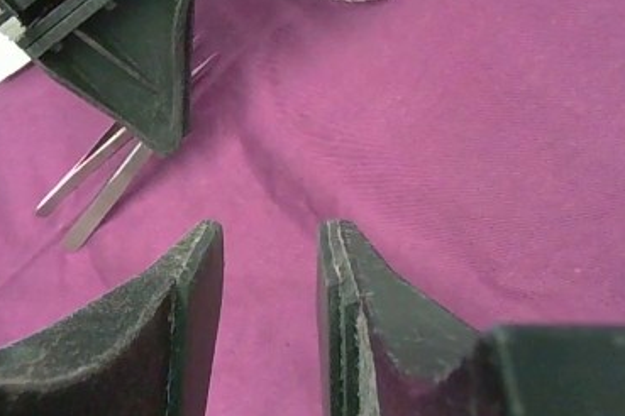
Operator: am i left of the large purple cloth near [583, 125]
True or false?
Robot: True
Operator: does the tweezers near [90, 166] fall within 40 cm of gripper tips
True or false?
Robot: True
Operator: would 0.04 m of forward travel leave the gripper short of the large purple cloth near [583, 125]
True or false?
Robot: True
